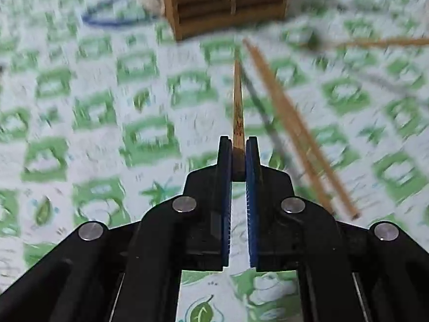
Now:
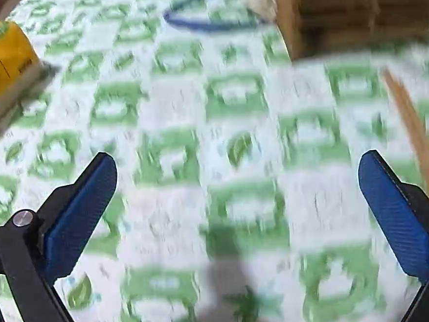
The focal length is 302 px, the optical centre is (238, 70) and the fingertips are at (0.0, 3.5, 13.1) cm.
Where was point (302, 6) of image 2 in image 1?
[177, 1]
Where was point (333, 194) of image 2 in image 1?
[207, 119]
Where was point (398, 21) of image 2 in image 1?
[256, 6]
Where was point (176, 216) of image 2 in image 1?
[103, 146]
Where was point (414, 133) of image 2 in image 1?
[267, 79]
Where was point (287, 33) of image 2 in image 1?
[172, 21]
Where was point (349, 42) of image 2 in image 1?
[218, 24]
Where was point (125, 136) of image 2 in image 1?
[63, 102]
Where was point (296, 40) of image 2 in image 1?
[177, 26]
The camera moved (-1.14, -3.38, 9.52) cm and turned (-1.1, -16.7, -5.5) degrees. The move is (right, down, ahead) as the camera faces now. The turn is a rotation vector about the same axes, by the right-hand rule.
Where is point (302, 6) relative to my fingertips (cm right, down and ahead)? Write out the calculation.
Match in image 1: (177, 1)
Lens distortion: too large to triangulate
Estimated depth ≈ 21.0 cm
Right of the camera ≈ 4.5 cm
Down from the camera ≈ -4.7 cm
Offset = (right, down, depth) - fingertips = (4.5, -4.7, 21.0) - (0.0, 3.5, 13.1) = (4.5, -8.2, 7.9) cm
Is that point where the fingertips would close? no
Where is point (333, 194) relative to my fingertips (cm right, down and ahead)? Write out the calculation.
Match in image 1: (207, 119)
Lens distortion: too large to triangulate
Estimated depth ≈ 15.9 cm
Right of the camera ≈ 5.5 cm
Down from the camera ≈ 7.2 cm
Offset = (right, down, depth) - fingertips = (5.5, 7.2, 15.9) - (0.0, 3.5, 13.1) = (5.5, 3.7, 2.8) cm
Is that point where the fingertips would close? no
